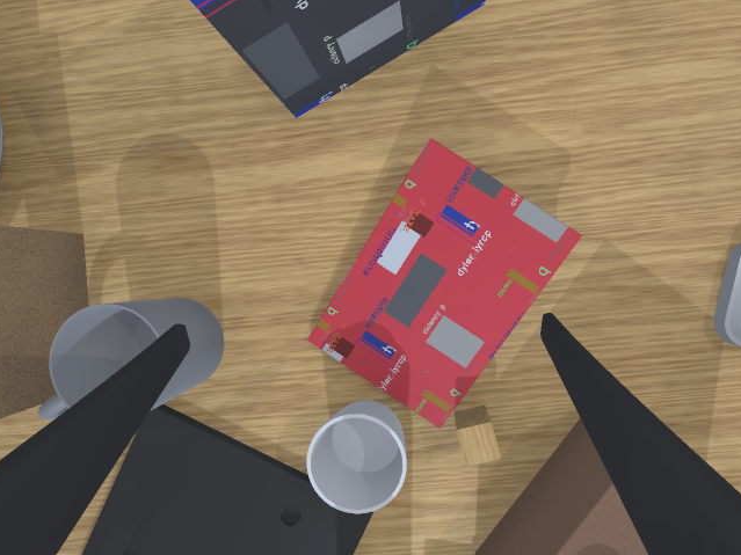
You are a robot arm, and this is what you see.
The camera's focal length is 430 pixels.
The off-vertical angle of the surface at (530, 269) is 80°.
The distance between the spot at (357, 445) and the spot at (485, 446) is 9.2 cm.
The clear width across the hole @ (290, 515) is 1.5 cm.
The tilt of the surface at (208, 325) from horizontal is 88°.
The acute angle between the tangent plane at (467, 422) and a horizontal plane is 89°.
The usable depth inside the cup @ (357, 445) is 4.0 cm.
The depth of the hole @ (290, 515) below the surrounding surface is 0.4 cm.
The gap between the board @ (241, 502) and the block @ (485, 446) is 8.0 cm.
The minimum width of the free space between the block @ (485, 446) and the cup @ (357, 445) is 3.4 cm.
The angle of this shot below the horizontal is 82°.
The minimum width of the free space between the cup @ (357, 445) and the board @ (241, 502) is 1.9 cm.
